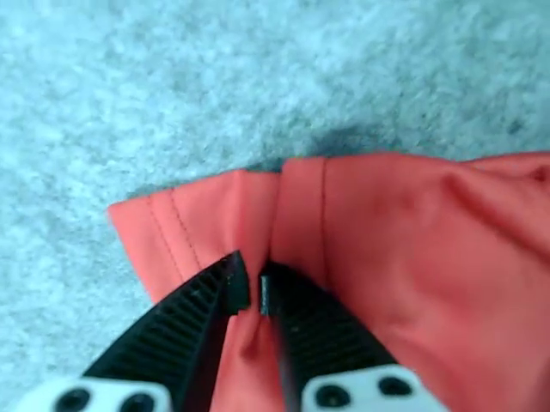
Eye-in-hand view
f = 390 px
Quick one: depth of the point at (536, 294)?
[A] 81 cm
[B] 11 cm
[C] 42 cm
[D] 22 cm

B

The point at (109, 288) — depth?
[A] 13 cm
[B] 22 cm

A

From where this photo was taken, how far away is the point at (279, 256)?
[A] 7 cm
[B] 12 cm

B

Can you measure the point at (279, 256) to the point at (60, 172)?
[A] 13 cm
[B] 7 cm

B

